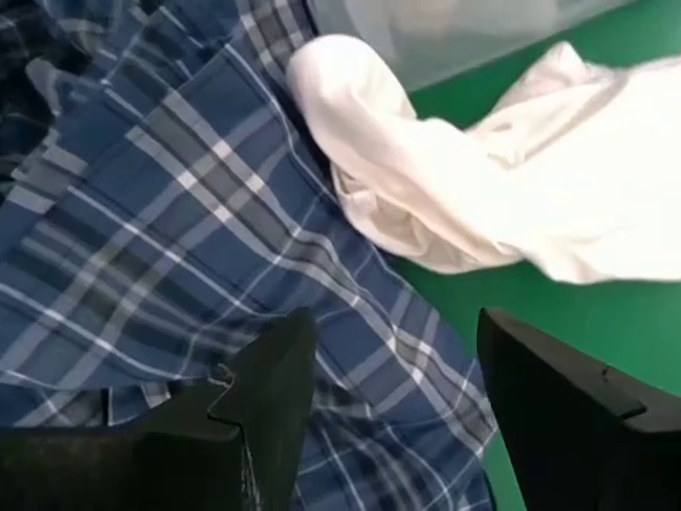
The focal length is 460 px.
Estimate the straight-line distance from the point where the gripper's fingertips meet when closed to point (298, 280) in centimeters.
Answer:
8.5

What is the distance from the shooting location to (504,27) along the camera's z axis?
26.3 centimetres

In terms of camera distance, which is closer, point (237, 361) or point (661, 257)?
point (237, 361)

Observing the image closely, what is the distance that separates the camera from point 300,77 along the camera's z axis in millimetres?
189

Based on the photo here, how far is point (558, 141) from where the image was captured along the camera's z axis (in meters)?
0.234

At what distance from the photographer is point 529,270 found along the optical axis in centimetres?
26.8

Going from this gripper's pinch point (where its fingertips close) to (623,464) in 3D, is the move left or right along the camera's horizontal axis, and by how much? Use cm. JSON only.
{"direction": "right", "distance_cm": 2.1}

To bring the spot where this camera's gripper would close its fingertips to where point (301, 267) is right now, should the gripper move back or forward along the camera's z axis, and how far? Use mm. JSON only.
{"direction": "forward", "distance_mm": 80}

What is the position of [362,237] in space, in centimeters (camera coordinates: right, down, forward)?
(1.0, -0.8, 21.4)

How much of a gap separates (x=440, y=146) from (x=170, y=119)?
108 millimetres

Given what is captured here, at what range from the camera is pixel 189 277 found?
0.566ft

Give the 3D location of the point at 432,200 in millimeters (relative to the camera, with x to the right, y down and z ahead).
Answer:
(41, -24, 201)

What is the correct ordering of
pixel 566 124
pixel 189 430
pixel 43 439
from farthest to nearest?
pixel 566 124 > pixel 189 430 > pixel 43 439

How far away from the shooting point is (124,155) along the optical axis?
16.9 centimetres

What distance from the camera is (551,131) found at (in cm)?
24.1

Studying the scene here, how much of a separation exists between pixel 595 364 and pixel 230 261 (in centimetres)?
13.3

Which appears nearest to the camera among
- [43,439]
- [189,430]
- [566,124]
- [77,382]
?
[43,439]

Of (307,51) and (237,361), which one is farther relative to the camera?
(307,51)

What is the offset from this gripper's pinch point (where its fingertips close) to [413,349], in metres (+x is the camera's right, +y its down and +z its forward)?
(0.017, 0.024, 0.096)

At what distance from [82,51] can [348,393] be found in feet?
0.610

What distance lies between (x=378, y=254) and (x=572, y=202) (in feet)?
0.349

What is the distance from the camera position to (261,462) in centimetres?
6.4

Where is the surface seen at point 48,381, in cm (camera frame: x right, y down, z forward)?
(-10.0, 4.3, 16.2)

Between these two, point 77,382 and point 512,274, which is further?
point 512,274

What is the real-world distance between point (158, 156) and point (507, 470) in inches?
9.18

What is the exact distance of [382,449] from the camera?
0.204 m

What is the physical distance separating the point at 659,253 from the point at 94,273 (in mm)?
279
